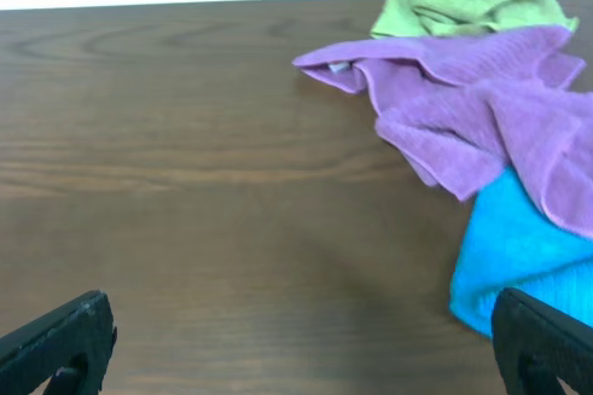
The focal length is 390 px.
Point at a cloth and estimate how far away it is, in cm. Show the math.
Pixel: (441, 4)
Edges: (385, 4), (555, 1)
Apparent span = sqrt((555 - 385)^2 + (4 - 1)^2) = 170 px
Real span: about 19.6 cm
Depth = focal length * real span / apparent span = 390 * 19.6 / 170 = 45.0 cm
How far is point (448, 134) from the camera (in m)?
0.355
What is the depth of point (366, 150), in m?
0.377
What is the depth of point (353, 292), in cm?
28.7
